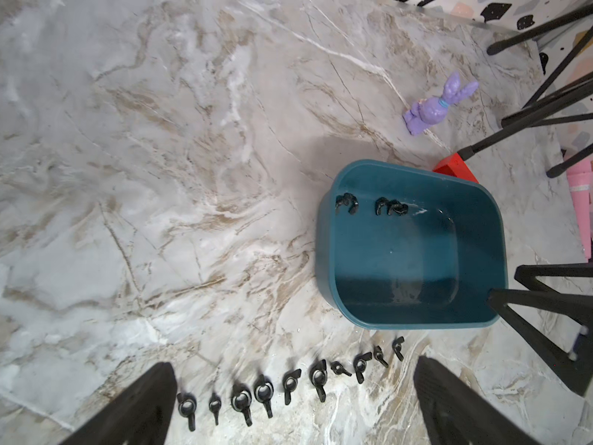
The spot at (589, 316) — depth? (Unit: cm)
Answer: 16.1 cm
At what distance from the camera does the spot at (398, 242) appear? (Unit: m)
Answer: 0.337 m
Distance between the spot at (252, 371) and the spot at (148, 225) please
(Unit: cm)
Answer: 17.6 cm
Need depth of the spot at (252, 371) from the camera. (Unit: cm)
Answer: 25.7 cm
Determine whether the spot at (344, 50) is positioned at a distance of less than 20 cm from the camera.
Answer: no
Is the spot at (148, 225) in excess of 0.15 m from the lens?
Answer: yes
